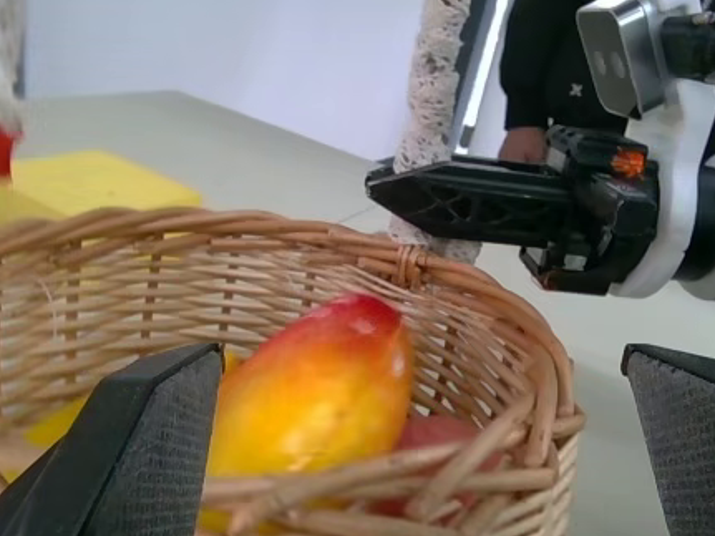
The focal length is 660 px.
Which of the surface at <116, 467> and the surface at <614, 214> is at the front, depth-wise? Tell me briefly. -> I'd say the surface at <116, 467>.
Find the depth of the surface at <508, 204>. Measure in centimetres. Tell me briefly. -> I'd estimate 24.6 cm.
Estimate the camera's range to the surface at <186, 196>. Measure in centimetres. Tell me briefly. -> 44.5 cm, roughly.
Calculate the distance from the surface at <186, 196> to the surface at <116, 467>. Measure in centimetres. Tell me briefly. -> Best guess: 39.7 cm.
